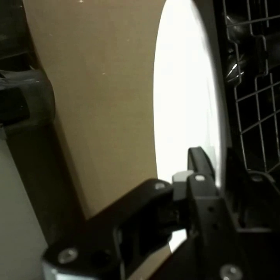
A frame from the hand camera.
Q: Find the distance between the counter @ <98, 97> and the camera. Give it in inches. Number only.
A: 18.6
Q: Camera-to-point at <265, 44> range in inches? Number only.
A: 17.0
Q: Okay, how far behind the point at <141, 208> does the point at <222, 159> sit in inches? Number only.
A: 1.4
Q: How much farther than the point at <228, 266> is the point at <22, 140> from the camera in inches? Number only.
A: 28.0
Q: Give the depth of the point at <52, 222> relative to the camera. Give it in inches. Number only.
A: 34.4
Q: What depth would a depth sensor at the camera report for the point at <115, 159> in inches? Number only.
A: 19.9
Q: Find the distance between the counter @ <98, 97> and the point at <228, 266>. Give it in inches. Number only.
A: 16.7
